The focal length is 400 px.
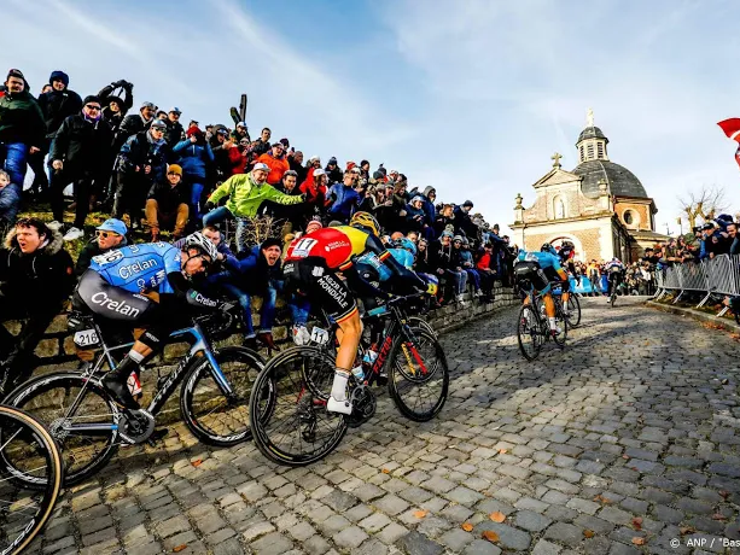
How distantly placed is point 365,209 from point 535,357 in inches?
220

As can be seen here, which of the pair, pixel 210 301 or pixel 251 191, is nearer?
pixel 210 301

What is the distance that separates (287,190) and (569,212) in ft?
142

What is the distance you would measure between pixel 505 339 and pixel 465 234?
17.6 ft

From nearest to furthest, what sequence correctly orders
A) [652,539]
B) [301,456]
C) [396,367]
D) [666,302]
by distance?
[652,539], [301,456], [396,367], [666,302]

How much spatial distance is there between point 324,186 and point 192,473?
7.79m

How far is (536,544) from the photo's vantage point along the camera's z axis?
2331 mm

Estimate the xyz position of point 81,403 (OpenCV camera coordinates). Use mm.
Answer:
(-2485, 1086, 3488)

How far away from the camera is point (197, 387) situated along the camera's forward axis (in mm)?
3971

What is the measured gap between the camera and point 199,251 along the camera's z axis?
420 cm

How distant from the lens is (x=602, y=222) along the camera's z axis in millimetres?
41110

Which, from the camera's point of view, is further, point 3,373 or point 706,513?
point 3,373

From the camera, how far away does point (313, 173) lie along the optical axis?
10.2 m

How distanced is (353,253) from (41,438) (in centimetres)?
276

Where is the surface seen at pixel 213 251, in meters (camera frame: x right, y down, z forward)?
(-1.68, -0.28, 4.31)

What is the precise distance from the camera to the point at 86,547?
2.69 metres

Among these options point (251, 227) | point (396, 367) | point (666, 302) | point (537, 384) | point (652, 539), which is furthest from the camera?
point (666, 302)

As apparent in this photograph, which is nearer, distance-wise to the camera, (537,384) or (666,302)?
(537,384)

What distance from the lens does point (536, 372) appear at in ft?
19.8

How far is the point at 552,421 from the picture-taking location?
4113mm

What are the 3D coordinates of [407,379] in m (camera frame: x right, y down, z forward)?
(0.44, 1.19, 4.64)

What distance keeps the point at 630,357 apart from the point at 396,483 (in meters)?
5.34

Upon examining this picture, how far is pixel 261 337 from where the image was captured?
6.13 m
